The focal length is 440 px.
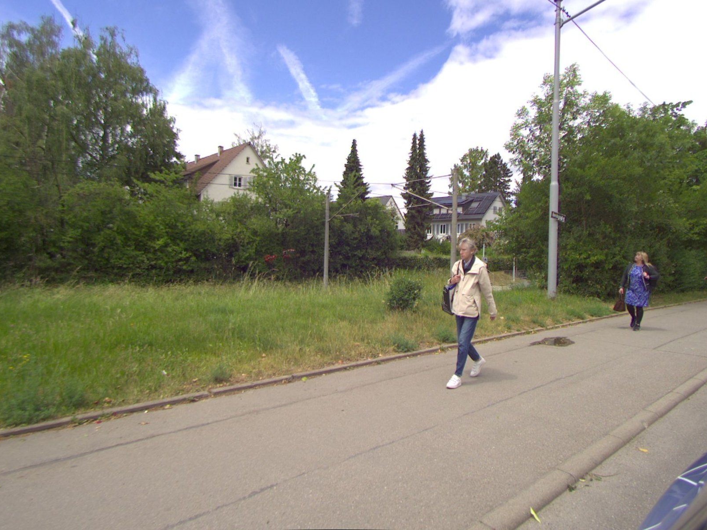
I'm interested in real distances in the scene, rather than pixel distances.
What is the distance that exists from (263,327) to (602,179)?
37.5 ft

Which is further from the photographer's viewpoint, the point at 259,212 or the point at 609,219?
the point at 259,212

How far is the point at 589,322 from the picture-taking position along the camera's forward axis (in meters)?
10.3

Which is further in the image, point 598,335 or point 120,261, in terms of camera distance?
point 120,261

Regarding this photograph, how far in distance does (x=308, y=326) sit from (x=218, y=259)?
23.7m

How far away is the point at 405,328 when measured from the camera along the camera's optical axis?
7.59 metres

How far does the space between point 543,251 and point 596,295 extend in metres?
4.95

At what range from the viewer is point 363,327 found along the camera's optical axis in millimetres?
7325

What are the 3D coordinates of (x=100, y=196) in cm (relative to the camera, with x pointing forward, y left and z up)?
(2588, 1526, 397)

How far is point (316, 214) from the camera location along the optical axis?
31296 mm

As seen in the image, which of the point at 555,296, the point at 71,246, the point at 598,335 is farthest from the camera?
the point at 71,246

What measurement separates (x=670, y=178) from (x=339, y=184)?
21.6m

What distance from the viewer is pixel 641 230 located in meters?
16.7

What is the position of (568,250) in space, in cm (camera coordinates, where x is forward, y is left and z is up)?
(1523, -735, 49)

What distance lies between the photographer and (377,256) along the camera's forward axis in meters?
36.3

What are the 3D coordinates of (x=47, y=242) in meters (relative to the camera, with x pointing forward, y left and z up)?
(24.89, 17.76, 1.24)

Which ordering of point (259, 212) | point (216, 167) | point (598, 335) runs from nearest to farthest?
point (598, 335) < point (259, 212) < point (216, 167)

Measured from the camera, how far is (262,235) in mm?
30309

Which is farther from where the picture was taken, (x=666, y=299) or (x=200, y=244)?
(x=200, y=244)

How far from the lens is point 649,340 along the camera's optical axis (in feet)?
27.0

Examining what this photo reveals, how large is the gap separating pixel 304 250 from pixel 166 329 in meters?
27.7

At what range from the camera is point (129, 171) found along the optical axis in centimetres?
3375

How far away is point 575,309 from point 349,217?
83.6ft
